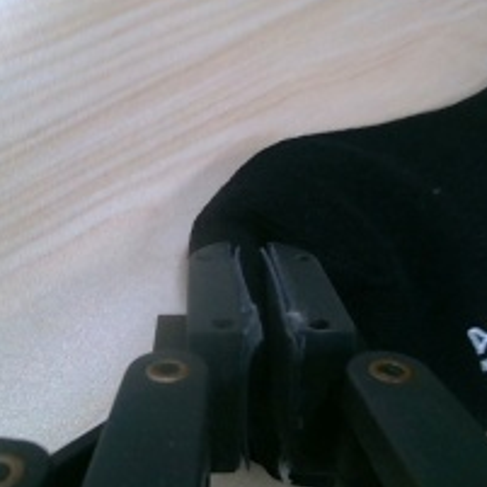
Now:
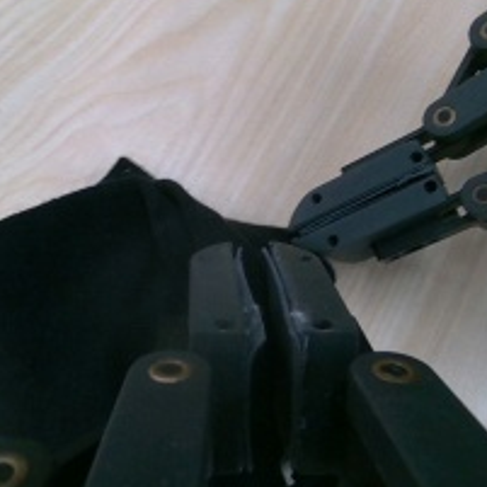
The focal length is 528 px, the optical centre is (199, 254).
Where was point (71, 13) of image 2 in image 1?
out of view
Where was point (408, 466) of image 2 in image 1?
on the gripper
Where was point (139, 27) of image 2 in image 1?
out of view
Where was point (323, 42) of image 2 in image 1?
out of view
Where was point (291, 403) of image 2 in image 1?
on the gripper
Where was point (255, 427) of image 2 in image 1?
on the gripper
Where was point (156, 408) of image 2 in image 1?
on the gripper
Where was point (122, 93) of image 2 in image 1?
out of view
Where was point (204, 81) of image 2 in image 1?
out of view
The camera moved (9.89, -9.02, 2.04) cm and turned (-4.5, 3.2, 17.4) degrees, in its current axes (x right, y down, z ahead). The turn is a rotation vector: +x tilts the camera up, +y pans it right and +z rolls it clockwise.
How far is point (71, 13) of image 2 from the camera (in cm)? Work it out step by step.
Same point in image 1: out of view, so can't triangulate
Depth by eye ≈ 18.6 cm
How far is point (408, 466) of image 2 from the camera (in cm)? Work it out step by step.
Same point in image 1: it moves with the camera, so can't triangulate
Depth by eye ≈ 5.4 cm
